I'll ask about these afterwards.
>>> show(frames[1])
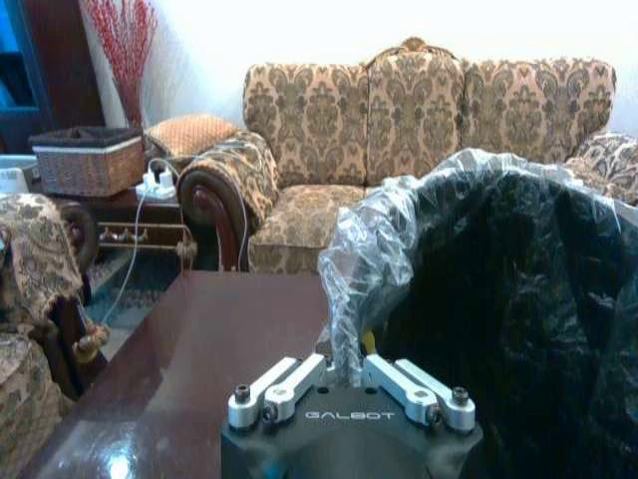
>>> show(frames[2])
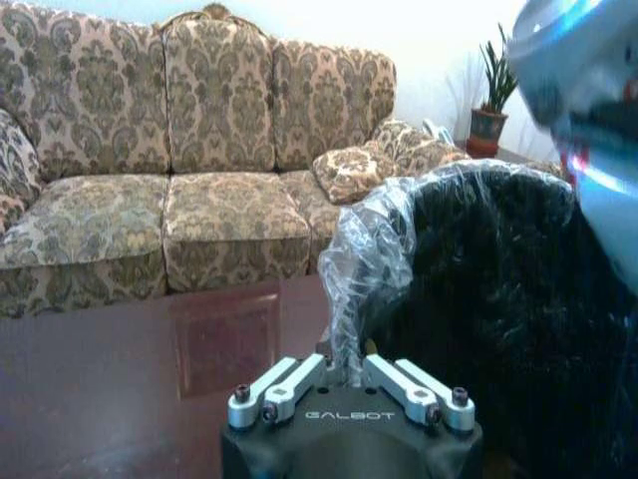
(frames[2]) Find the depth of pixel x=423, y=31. 2.36 m
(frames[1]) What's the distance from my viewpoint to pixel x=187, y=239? 1.59 m
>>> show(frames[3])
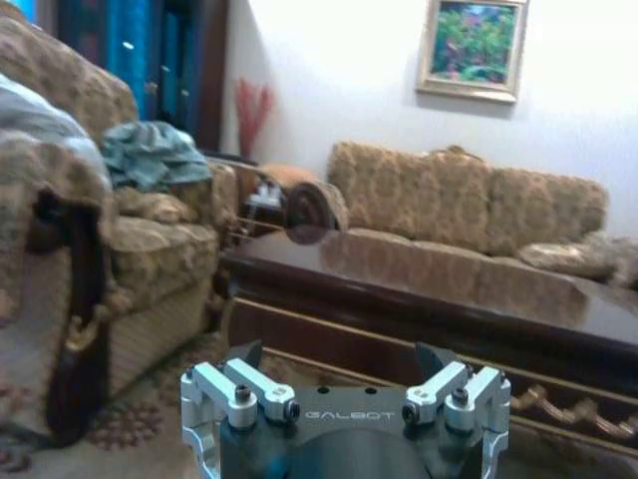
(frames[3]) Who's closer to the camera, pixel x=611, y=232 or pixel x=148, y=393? pixel x=148, y=393
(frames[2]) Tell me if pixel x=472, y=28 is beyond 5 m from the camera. no
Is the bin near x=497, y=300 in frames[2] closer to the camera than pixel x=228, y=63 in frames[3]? yes
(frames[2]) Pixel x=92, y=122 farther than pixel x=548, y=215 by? 1.24 m
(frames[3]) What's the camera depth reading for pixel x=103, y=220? 0.95 m
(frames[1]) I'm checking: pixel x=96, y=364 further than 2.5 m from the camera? no
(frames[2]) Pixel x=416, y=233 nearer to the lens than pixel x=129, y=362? yes
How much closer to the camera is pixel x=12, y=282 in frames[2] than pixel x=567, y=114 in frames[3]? 1.60 m
